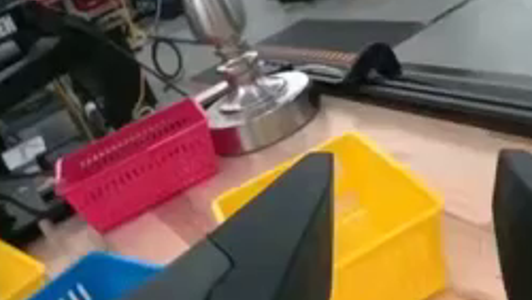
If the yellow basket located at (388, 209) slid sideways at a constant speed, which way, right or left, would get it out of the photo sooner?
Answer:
right
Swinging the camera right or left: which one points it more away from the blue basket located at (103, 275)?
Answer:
right
